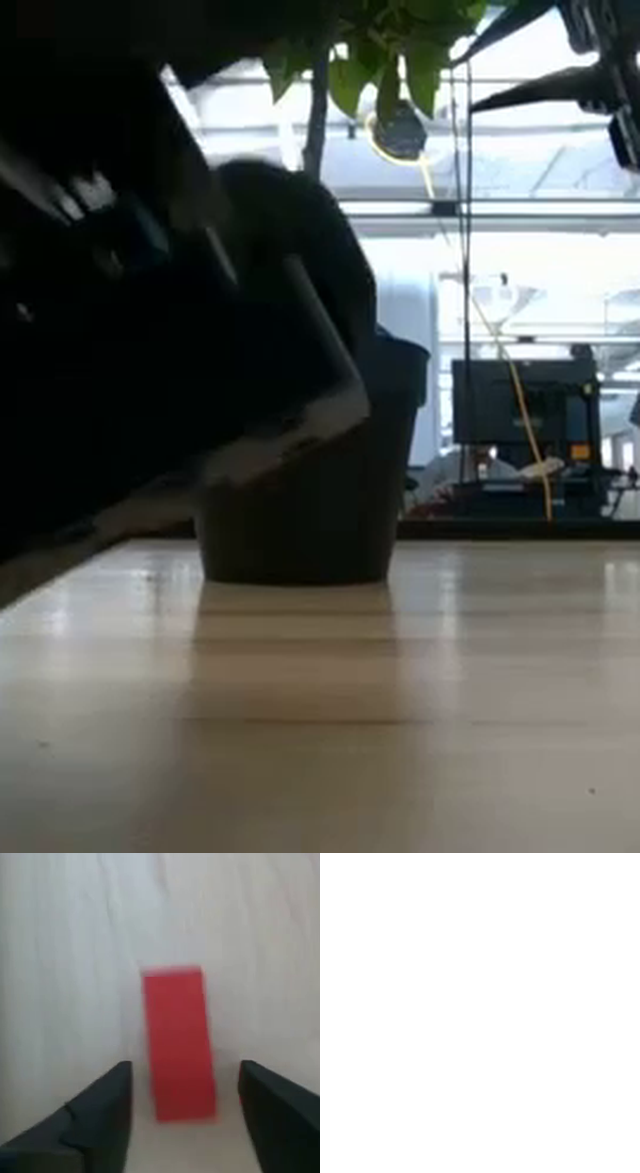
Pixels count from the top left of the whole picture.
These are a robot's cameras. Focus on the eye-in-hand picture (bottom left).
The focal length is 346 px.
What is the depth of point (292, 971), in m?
0.114
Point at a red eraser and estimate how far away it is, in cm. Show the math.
Pixel: (180, 1043)
Endpoints: (173, 968), (186, 1121)
Size in pixels = √((186 − 173)² + (1121 − 968)²) = 154 px
Physical size ≈ 4.9 cm
Distance = focal length × physical size ÷ size in pixels = 346 × 4.9 ÷ 154 = 11.0 cm
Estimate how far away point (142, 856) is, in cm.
11.8
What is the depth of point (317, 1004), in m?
0.113
